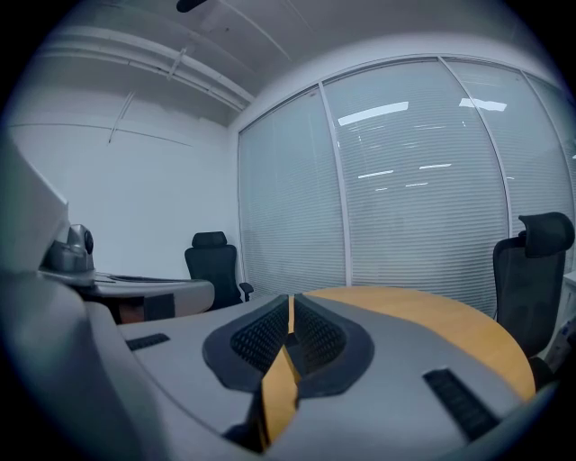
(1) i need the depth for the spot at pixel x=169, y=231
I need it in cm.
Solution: approx. 99.1 cm
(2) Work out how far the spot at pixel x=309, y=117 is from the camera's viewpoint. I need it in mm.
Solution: approx. 891 mm
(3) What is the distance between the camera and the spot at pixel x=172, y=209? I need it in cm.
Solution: approx. 101.6 cm
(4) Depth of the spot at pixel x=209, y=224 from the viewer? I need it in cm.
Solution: approx. 128.4 cm
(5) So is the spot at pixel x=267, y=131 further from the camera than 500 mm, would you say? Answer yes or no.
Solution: yes
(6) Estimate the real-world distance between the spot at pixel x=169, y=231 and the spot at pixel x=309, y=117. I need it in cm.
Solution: approx. 153.9 cm
